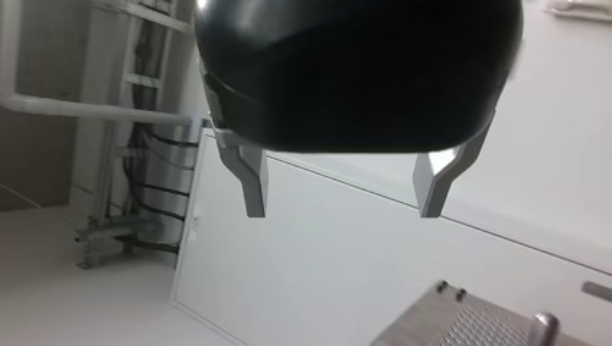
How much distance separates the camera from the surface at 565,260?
102.9 cm

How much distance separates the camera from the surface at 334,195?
133.7 cm

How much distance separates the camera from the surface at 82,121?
235.9 cm

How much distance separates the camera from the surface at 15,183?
219.0 cm

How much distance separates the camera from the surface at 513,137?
123.9 cm

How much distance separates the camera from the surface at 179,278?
170.9 cm

